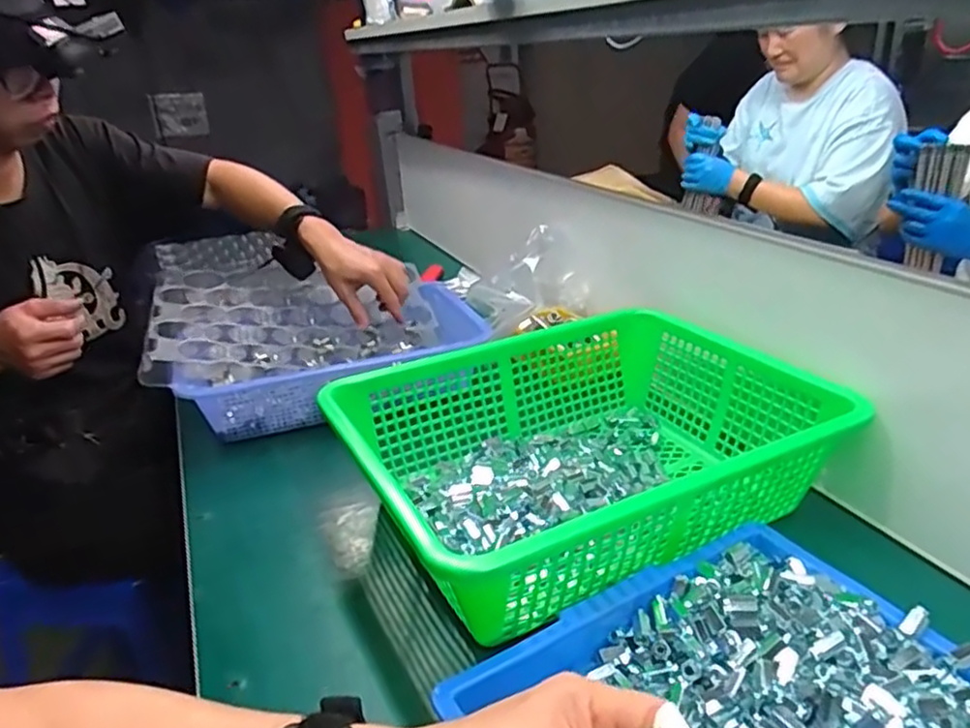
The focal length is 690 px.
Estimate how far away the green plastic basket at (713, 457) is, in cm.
61.7
